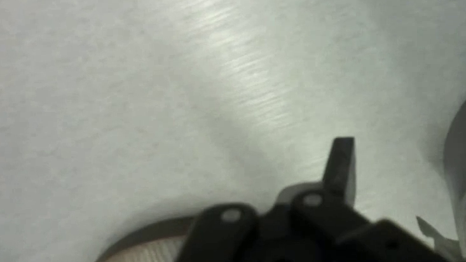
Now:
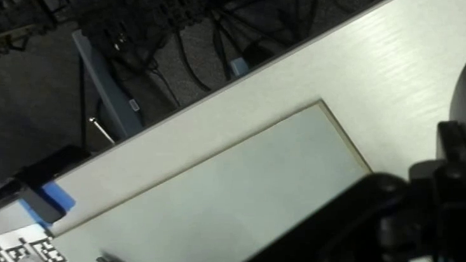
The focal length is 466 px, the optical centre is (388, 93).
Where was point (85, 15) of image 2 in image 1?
out of view
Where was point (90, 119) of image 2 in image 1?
out of view
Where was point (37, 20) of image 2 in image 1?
out of view
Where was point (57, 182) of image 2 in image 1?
out of view
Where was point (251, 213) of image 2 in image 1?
out of view
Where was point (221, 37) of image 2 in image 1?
out of view
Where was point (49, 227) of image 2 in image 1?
out of view
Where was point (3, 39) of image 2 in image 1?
out of view
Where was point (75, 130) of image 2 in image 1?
out of view
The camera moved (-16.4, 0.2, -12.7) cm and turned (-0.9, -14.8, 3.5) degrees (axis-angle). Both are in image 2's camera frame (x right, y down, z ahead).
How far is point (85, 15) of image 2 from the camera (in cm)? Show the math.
Same point in image 1: out of view, so can't triangulate
Depth by eye ≈ 80.0 cm
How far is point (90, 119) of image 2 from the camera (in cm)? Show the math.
Same point in image 1: out of view, so can't triangulate
Depth by eye ≈ 157.9 cm
